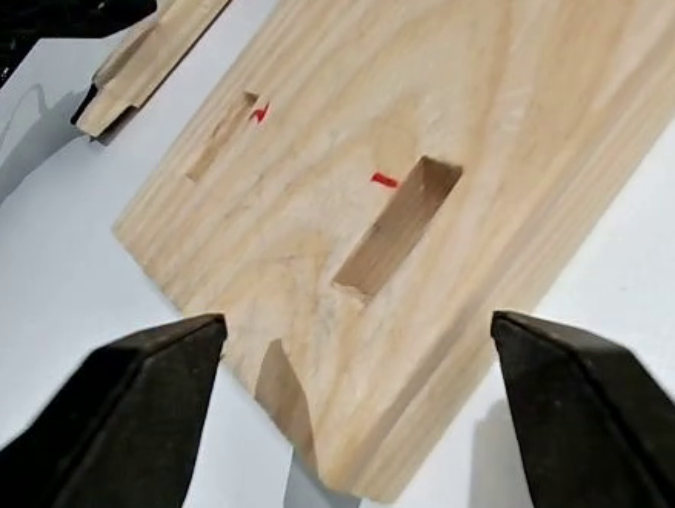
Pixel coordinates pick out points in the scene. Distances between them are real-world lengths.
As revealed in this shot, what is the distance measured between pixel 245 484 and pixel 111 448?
0.287 ft

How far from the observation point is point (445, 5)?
0.143 meters

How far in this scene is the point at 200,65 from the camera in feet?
0.893

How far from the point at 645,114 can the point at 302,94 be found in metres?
0.103

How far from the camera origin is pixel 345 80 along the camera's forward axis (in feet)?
0.509

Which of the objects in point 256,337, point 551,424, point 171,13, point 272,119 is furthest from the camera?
point 171,13

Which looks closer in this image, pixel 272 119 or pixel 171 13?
pixel 272 119

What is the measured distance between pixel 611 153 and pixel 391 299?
6.1 centimetres

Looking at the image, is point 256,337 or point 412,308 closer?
point 412,308

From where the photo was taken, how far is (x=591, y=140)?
0.103m

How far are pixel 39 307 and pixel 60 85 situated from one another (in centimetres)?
22.5

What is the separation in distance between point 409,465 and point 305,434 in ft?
0.090

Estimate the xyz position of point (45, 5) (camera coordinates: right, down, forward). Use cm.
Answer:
(-14.6, -12.3, 25.1)

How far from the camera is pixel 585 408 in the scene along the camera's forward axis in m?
0.062

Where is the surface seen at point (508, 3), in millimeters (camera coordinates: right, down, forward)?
(45, -66, 129)

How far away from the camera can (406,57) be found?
5.61 inches

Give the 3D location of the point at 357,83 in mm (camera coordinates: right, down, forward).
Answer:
(6, -53, 151)

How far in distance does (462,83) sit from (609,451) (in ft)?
0.320

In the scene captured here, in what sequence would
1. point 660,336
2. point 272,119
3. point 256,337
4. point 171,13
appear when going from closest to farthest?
point 660,336 → point 256,337 → point 272,119 → point 171,13

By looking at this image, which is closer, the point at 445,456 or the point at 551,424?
the point at 551,424

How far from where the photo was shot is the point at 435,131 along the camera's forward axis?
4.84 inches

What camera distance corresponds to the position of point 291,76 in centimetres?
17.5

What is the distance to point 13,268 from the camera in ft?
0.977
